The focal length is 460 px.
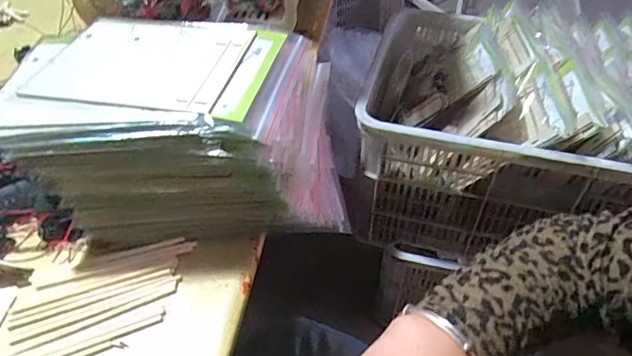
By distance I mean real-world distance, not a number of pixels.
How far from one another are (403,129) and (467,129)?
114mm

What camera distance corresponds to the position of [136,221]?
442 millimetres

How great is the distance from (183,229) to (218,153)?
119mm

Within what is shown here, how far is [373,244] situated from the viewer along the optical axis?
0.962 metres

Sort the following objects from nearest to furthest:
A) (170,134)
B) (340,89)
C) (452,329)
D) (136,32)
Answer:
(452,329) < (170,134) < (136,32) < (340,89)

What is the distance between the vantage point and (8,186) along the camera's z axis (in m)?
0.503

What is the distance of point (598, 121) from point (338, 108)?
907mm

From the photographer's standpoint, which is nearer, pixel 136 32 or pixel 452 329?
pixel 452 329

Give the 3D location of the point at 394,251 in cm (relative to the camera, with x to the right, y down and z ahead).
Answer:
(16.0, 15.1, 94.3)

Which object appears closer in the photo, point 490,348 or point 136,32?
point 490,348

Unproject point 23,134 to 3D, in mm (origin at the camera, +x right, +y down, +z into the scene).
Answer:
(-236, -35, 365)

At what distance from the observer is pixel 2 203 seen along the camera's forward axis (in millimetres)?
500

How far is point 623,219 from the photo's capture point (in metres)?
0.342

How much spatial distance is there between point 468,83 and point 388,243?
35.1 cm

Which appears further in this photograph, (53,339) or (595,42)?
(595,42)

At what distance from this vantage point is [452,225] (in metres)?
0.873

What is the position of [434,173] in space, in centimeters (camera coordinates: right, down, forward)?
(20.5, -0.8, 80.0)

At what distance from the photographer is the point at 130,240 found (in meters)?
0.454

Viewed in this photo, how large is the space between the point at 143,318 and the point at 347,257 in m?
0.633

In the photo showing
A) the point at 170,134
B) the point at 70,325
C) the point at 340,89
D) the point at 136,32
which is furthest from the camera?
the point at 340,89

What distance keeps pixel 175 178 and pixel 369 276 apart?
2.257 feet

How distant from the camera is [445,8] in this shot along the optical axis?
230.2cm

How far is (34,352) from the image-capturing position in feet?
1.282
